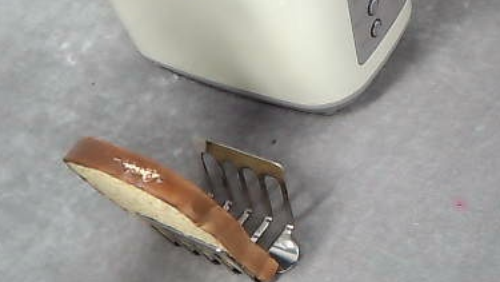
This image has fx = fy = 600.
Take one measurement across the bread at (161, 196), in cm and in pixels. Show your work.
Actual size ≈ 14.4 cm
Edge pixels: (72, 148), (268, 254)
Apparent size = sqrt((268 - 72)^2 + (254 - 148)^2) = 223 px
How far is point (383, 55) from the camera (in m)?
0.480
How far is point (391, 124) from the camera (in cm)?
47.6
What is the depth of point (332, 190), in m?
0.457
